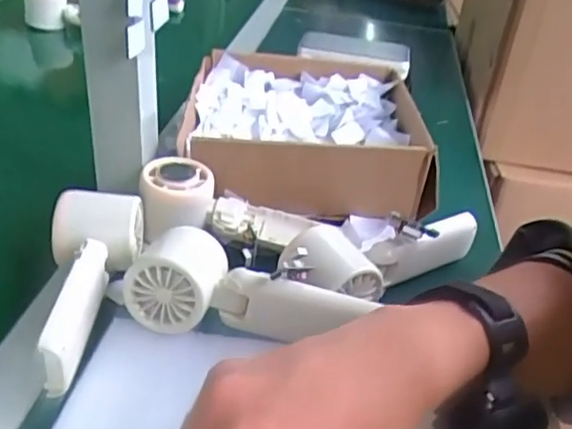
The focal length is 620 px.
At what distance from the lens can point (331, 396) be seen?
24.0 centimetres

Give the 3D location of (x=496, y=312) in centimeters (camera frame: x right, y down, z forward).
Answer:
(10.4, 4.8, 30.4)

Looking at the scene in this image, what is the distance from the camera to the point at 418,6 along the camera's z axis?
3.938 ft

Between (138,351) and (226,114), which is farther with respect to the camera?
(226,114)

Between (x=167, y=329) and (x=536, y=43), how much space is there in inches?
23.05

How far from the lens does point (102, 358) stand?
1.248ft

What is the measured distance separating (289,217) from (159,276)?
153 millimetres

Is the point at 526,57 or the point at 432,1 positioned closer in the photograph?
the point at 526,57

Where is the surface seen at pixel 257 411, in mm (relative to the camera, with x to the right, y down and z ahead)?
(-10, 72, 228)

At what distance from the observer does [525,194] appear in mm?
821

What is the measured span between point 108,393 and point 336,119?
358 millimetres

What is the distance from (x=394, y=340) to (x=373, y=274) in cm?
14.5

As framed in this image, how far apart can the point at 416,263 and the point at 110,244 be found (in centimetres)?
22.2

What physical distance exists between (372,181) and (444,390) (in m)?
0.284

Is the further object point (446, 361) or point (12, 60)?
point (12, 60)

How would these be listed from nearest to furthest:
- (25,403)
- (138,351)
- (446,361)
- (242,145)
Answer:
(446,361) < (25,403) < (138,351) < (242,145)

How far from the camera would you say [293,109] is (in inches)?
24.82

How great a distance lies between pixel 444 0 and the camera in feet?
4.098

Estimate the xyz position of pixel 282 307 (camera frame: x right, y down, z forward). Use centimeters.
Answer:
(-0.2, 5.9, 39.4)

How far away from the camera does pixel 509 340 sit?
30.4cm

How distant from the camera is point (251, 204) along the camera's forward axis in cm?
50.7

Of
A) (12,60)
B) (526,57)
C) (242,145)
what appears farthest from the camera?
(12,60)

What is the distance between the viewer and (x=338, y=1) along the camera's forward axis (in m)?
1.187
